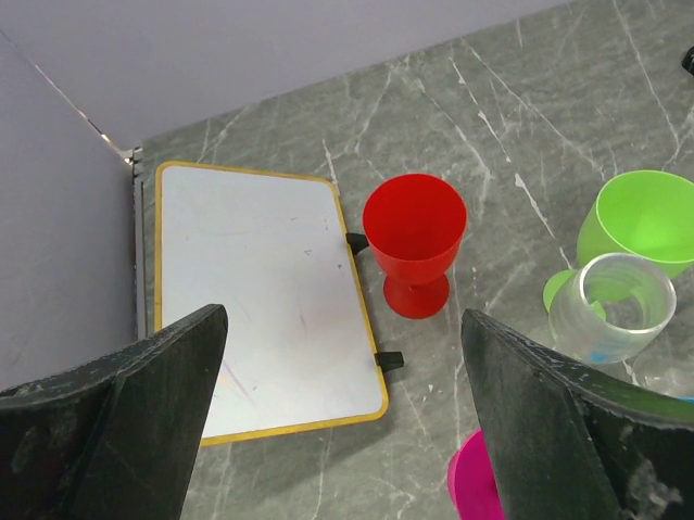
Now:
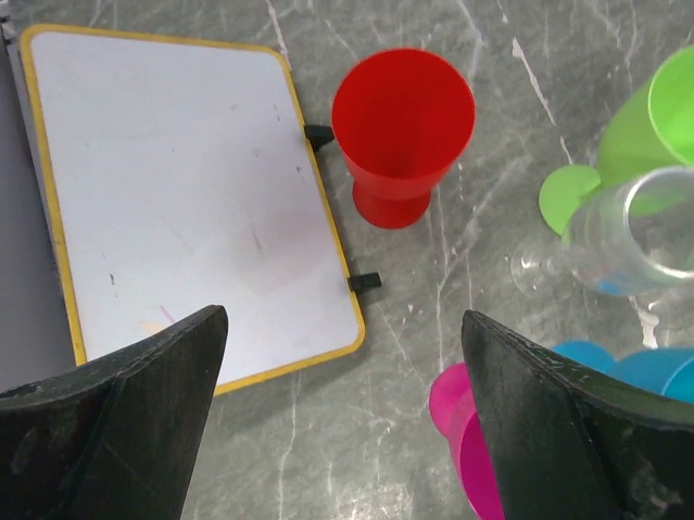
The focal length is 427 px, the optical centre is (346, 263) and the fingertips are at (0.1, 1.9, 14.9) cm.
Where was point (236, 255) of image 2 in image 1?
[285, 327]
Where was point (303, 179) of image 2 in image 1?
[343, 274]
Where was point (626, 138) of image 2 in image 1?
[590, 239]
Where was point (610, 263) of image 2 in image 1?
[587, 334]
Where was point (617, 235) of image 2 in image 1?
[583, 310]
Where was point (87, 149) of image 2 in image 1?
[187, 241]
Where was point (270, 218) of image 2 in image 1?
[314, 302]
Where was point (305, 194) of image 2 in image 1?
[344, 286]
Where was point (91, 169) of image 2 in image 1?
[187, 255]
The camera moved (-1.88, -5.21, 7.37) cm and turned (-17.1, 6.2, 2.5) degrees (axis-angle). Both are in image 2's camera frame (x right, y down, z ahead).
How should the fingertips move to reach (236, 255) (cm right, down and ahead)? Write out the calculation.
In image 1: (285, 327)
Lens distortion: small
Without the rotation = (285, 327) rotated by (17.1, -6.2, -2.5) degrees = (237, 202)
Shift in y = 202 - 255 = -53 px
Pixels from centre = 202 - 263 = -61 px
Depth = (focal length * move down - pixels from centre * move ahead) / shift = (427 * (-5.21) - (-61) * 7.37) / (-53) = (-2224.67 - (-449.57)) / (-53) = -1775.1 / (-53) = 33.5 cm
Right of the camera = (x - centre x) * depth / focal length = (236 - 346) * 33.5 / 427 = -8.6 cm
Down from the camera = (y - centre y) * depth / focal length = (255 - 263) * 33.5 / 427 = -0.6 cm
From the fingertips = (right, down, depth) - fingertips = (-8.6, -0.6, 33.5) - (0.1, 1.9, 14.9) = (-8.7, -2.5, 18.6) cm
Would closing now pinch that exact spot? no
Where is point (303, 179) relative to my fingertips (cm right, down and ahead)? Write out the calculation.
In image 1: (343, 274)
Lens distortion: small
Without the rotation = (343, 274) rotated by (17.1, -6.2, -2.5) degrees = (293, 144)
Shift in y = 144 - 179 = -35 px
Pixels from centre = 144 - 263 = -119 px
Depth = (focal length * move down - pixels from centre * move ahead) / shift = (427 * (-5.21) - (-119) * 7.37) / (-35) = (-2224.67 - (-877.03)) / (-35) = -1347.64 / (-35) = 38.5 cm
Right of the camera = (x - centre x) * depth / focal length = (303 - 346) * 38.5 / 427 = -3.9 cm
Down from the camera = (y - centre y) * depth / focal length = (179 - 263) * 38.5 / 427 = -7.6 cm
From the fingertips = (right, down, depth) - fingertips = (-3.9, -7.6, 38.5) - (0.1, 1.9, 14.9) = (-4.0, -9.5, 23.6) cm
Would closing now pinch that exact spot? no
